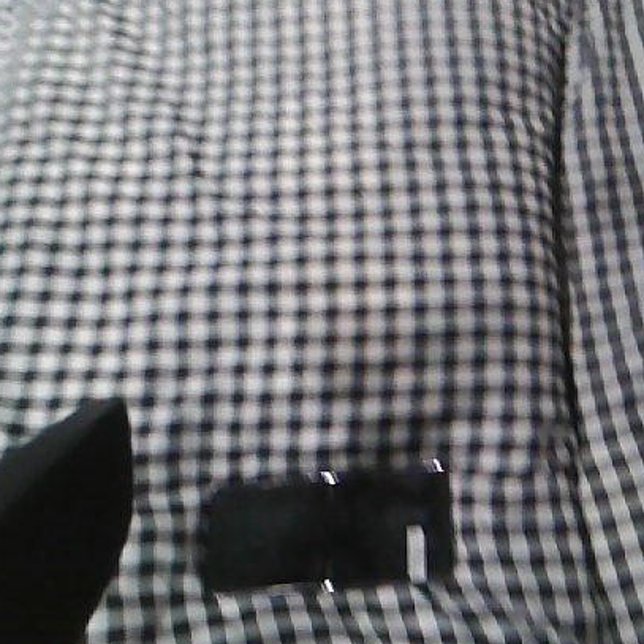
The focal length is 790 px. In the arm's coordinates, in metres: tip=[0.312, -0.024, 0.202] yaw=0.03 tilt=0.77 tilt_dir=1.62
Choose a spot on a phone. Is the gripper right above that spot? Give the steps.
Phone: at (328, 530)
Where the gripper would land: (418, 559)
Error right in the image ≈ -0.060 m
Error up in the image ≈ 0.016 m
Image right, in the arm's axes = (cos(yaw), sin(yaw)) = (cos(0.03), sin(0.03)) = (1.000, 0.030)
Image up, in the arm's axes = (-sin(yaw), cos(yaw)) = (-0.030, 1.000)
Move = error right × image right + error up × image up = -0.060 × (1.000, 0.030) + 0.016 × (-0.030, 1.000) = (-0.060, 0.014) m
Goal = tip + move = (0.312, -0.024) + (-0.060, 0.014) = (0.252, -0.010) m
Length of the move = √((-0.060)² + 0.014²) = 0.062 m
Lined up (within 0.02 m)? 0.062 ≥ 0.02, so no
